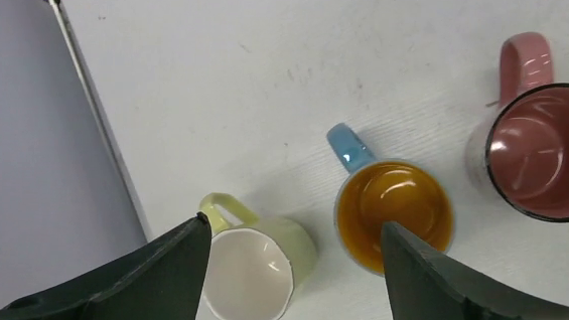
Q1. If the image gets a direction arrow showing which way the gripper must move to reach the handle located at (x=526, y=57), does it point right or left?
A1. Right.

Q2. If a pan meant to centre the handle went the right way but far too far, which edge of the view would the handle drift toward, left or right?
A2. Left.

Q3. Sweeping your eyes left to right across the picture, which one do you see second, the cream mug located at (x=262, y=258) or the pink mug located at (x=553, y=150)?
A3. The pink mug.

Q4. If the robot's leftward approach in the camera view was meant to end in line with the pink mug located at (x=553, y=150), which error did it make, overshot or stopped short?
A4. Overshot.

